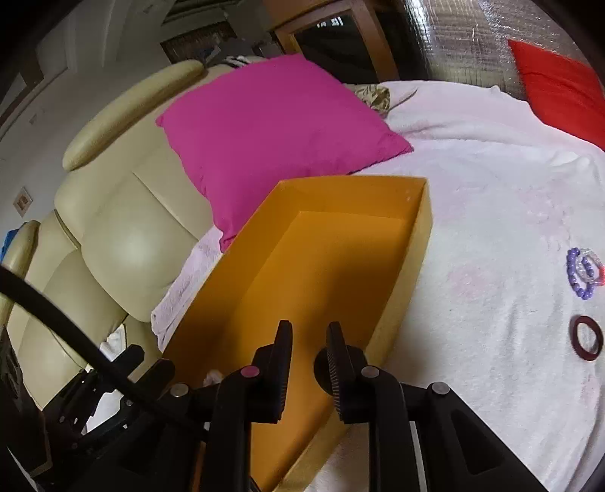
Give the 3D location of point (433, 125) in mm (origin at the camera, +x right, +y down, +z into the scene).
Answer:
(271, -300, 374)

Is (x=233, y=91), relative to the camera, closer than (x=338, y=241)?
No

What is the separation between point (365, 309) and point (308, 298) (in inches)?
2.49

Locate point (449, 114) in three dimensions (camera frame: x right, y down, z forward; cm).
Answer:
(30.5, -32.5, 34.7)

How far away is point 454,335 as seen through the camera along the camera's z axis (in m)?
0.158

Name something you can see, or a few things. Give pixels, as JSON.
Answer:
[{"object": "box", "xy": [423, 235]}, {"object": "dark red ring", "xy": [587, 336]}, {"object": "black ring", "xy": [321, 365]}, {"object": "purple bead bracelet", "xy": [584, 270]}]

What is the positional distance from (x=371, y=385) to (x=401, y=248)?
0.182 m

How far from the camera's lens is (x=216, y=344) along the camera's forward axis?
0.262 m

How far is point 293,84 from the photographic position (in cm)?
33.4

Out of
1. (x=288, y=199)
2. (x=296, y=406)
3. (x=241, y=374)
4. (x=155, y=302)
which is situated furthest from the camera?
(x=155, y=302)

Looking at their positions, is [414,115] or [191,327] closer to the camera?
[191,327]

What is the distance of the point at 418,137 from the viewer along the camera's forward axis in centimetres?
39.9

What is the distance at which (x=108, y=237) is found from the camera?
352 millimetres

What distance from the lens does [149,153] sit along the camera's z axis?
39.9 cm

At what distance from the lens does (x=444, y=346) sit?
15.7 cm

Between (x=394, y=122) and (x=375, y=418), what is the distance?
1.811ft

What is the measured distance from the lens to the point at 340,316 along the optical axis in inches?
8.38

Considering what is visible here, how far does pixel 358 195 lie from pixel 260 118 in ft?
0.727
